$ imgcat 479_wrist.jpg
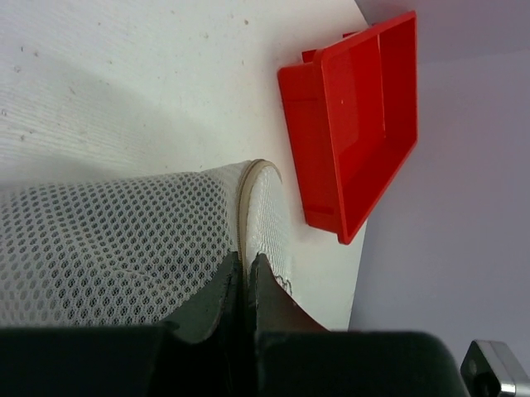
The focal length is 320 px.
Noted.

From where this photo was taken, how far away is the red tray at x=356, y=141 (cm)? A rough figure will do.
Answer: 68 centimetres.
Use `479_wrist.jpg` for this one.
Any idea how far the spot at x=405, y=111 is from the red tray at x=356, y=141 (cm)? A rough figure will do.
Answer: 19 centimetres.
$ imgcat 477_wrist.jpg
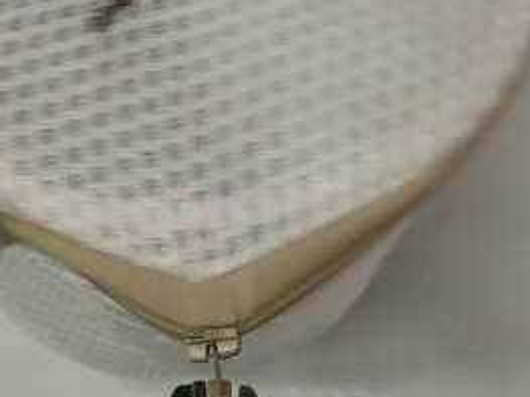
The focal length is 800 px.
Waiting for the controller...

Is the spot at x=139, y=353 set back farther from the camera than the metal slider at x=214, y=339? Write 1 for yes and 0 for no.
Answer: 1
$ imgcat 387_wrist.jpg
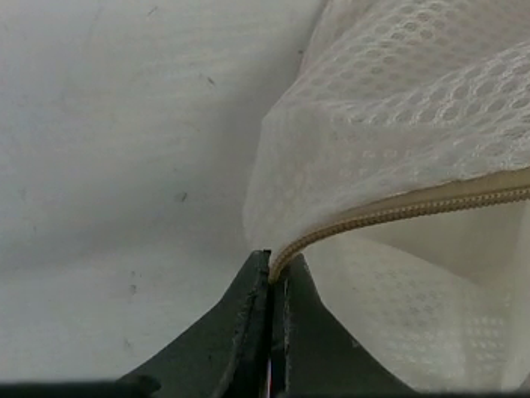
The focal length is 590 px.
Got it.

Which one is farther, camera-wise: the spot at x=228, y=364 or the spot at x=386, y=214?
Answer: The spot at x=386, y=214.
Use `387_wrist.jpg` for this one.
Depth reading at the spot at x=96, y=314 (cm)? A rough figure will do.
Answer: 21 centimetres.
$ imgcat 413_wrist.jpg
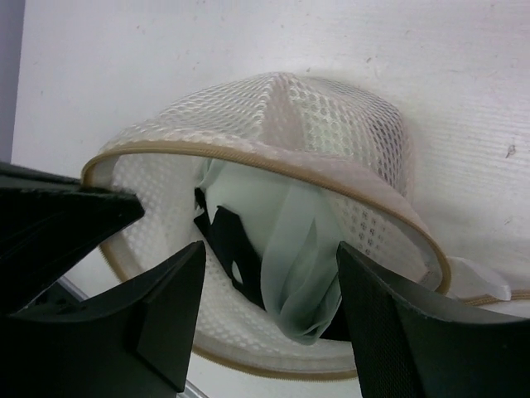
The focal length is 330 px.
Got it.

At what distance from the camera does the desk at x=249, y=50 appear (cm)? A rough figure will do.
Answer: 27 centimetres.
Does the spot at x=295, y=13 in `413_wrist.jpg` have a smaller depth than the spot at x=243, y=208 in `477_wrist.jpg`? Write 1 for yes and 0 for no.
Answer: 0
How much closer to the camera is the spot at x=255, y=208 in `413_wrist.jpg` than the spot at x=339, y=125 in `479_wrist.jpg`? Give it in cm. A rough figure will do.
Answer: 44 centimetres.
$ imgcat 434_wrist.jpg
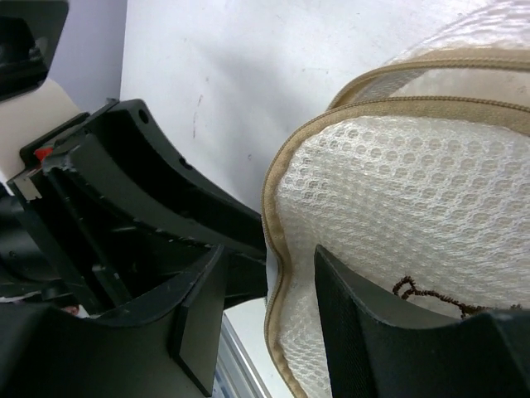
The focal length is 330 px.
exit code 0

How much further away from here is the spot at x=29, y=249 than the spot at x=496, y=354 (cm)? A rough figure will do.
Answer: 11 centimetres.
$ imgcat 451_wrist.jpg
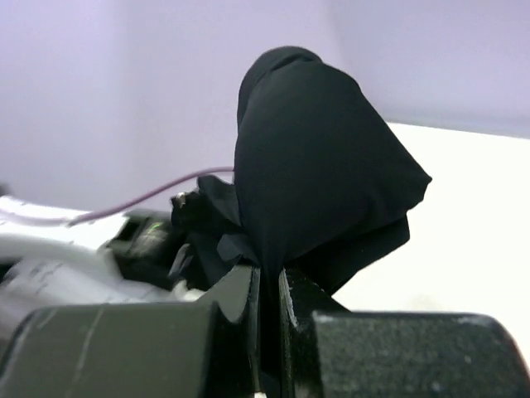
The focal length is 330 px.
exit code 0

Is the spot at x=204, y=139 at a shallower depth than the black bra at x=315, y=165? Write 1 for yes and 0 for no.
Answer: 0
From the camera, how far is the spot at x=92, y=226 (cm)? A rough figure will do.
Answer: 36 centimetres.
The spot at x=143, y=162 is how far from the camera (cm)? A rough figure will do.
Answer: 72 centimetres.
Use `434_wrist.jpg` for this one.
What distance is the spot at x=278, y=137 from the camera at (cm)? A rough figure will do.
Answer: 22 centimetres.
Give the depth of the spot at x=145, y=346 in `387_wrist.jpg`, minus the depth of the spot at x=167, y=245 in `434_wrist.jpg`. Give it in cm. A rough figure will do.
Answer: 7 centimetres.
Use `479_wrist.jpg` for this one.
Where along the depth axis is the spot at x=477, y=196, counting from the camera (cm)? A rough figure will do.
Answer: 72 centimetres.
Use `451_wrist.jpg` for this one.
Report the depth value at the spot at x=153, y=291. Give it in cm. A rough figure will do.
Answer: 36 centimetres.
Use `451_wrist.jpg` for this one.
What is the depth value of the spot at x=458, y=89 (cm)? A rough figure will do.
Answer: 69 centimetres.
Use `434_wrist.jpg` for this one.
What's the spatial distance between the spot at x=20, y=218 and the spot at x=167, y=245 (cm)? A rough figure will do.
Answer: 5 centimetres.
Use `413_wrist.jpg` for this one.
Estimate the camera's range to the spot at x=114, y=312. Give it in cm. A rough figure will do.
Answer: 7 centimetres.
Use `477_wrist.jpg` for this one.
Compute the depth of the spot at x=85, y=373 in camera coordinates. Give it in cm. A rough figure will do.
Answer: 34 centimetres.
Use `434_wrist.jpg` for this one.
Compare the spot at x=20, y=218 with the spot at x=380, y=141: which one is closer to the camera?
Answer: The spot at x=380, y=141.
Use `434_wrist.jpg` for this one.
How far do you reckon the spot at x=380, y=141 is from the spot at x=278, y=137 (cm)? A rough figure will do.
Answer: 12 centimetres.
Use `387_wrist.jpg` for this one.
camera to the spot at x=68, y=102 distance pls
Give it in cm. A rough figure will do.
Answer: 18 centimetres.
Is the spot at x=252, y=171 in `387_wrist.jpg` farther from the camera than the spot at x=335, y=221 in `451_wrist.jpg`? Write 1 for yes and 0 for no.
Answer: 1
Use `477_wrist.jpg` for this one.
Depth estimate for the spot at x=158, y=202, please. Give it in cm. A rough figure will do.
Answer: 14 centimetres.
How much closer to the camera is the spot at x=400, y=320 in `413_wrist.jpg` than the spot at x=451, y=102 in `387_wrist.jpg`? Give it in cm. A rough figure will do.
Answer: 5 centimetres.
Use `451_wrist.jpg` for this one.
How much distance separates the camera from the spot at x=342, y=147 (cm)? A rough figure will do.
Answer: 13 centimetres.
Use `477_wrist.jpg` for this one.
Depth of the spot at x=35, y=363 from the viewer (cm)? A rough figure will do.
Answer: 36 centimetres.
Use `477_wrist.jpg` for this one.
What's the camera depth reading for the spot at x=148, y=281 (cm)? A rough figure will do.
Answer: 14 centimetres.
